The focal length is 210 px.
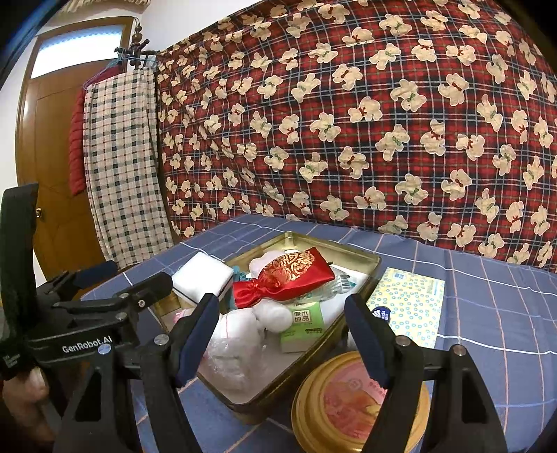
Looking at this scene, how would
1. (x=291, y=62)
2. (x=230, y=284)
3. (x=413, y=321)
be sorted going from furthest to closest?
1. (x=291, y=62)
2. (x=230, y=284)
3. (x=413, y=321)

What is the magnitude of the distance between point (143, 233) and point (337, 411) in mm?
1061

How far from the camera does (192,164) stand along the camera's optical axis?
777mm

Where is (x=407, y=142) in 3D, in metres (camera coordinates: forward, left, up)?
(0.353, -0.260, 0.201)

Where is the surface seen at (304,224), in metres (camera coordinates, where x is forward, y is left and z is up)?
(0.583, -0.064, 0.043)

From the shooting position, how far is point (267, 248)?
1.285ft

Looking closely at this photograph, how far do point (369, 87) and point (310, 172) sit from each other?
0.257 m

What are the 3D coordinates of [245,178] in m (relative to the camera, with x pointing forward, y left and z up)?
(0.665, 0.114, 0.198)

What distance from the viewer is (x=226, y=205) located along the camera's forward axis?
0.787 m

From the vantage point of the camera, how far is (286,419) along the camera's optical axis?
0.145 m

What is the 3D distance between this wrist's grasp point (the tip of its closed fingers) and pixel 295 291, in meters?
0.081

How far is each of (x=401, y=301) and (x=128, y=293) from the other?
0.830ft

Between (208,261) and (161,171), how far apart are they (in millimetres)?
869

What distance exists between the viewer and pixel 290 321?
21.4cm

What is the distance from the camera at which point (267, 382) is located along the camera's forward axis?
18.2 centimetres

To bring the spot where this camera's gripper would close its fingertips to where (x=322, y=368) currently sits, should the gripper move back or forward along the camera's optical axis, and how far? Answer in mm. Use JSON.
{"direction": "forward", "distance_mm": 23}

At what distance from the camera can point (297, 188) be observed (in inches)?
21.91

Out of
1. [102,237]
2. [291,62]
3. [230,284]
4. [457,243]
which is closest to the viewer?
[230,284]

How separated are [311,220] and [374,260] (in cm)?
31.0

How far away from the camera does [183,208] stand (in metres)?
0.897

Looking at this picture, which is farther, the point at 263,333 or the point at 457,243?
the point at 457,243

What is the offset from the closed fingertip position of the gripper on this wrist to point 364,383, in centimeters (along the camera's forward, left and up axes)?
(0.1, -6.4, -7.6)

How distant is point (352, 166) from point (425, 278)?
308 millimetres

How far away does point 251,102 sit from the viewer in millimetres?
505

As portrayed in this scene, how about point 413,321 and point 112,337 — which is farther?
point 413,321

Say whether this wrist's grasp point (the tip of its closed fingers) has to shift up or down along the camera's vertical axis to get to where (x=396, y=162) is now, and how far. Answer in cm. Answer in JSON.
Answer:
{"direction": "up", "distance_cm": 20.2}
